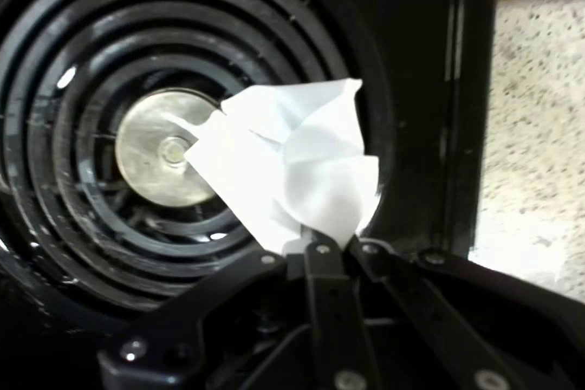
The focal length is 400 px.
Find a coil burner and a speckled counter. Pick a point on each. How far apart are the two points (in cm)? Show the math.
Coil burner: at (160, 163), depth ≈ 20.5 cm
Speckled counter: at (539, 136), depth ≈ 28.3 cm
Offset across the image ≈ 25.3 cm
Depth offset = 28.3 - 20.5 = 7.8 cm
Total distance = sqrt(offset across the image^2 + depth offset^2) = sqrt(25.3^2 + 7.8^2) = 26.5 cm
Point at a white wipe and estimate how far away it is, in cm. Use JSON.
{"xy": [284, 168], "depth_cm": 14.5}
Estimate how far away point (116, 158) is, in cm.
20.6
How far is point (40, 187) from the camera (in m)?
0.20
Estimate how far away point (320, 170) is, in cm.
14.2
